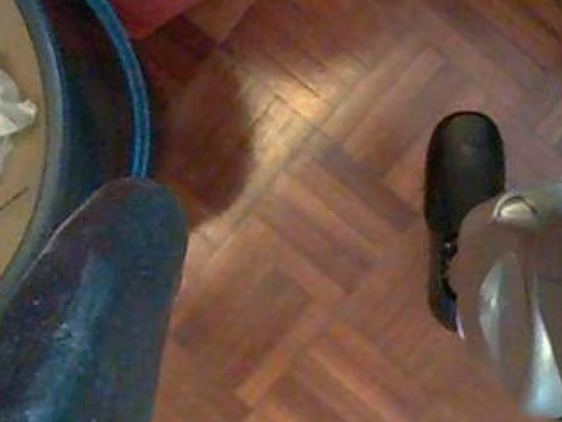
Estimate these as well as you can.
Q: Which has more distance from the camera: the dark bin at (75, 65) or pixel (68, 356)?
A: dark bin at (75, 65)
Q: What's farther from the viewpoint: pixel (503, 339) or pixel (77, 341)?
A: pixel (503, 339)
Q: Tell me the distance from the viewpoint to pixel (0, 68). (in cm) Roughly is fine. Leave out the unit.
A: 51
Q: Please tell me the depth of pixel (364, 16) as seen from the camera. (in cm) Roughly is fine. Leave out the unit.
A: 62
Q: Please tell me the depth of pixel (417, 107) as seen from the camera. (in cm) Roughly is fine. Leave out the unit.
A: 63
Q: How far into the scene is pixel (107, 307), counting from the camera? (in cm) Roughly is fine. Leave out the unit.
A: 7
